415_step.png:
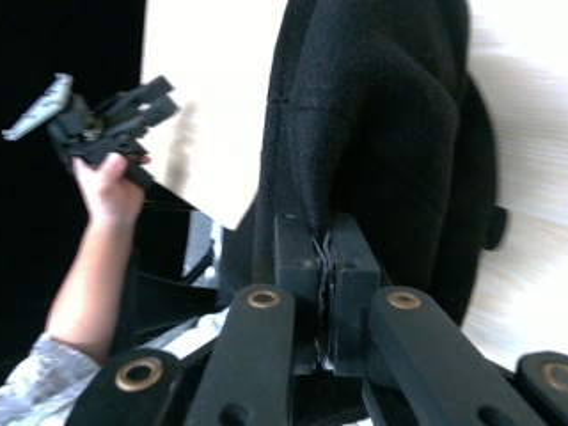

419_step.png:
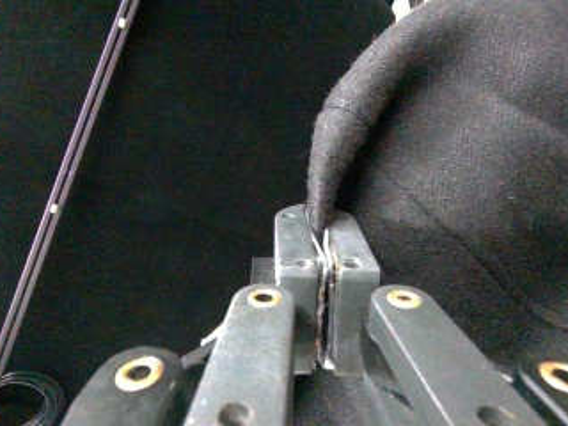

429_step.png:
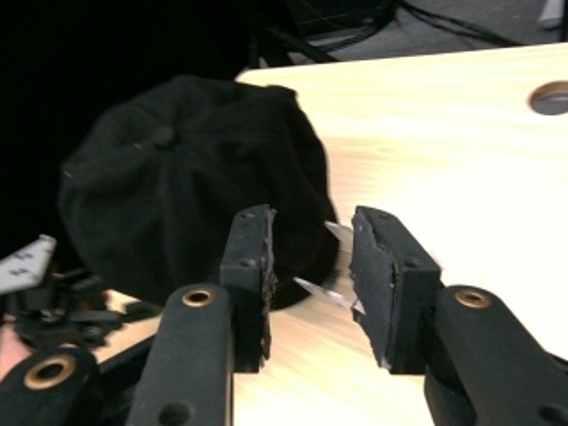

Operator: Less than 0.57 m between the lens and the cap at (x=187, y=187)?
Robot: Yep.
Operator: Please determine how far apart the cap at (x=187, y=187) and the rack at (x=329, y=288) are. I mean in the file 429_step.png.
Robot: 0.219 m.
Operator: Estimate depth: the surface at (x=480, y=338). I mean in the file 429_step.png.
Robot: 0.061 m.
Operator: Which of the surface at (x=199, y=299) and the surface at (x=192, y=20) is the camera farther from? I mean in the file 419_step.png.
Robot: The surface at (x=199, y=299).
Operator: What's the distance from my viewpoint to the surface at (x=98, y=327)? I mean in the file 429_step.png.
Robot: 0.361 m.
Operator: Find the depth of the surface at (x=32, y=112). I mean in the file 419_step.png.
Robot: 0.982 m.
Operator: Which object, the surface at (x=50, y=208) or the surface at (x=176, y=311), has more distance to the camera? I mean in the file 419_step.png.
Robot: The surface at (x=176, y=311).
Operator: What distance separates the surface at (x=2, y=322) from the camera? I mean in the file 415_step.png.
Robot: 1.268 m.
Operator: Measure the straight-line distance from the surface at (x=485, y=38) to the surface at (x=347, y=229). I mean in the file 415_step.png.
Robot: 0.192 m.
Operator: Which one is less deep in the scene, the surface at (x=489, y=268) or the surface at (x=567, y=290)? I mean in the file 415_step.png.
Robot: The surface at (x=567, y=290).
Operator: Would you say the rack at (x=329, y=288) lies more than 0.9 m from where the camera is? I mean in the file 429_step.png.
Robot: Nope.
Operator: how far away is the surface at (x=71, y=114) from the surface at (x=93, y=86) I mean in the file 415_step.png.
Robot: 0.853 m.
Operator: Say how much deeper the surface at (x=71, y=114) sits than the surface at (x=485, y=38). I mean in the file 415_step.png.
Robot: 0.208 m.
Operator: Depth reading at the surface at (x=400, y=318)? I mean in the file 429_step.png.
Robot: 0.078 m.
